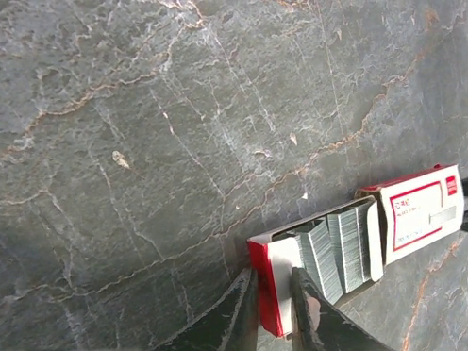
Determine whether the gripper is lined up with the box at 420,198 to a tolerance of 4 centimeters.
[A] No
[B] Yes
A

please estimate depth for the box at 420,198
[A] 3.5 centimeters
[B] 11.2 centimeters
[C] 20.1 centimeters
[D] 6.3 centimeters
C

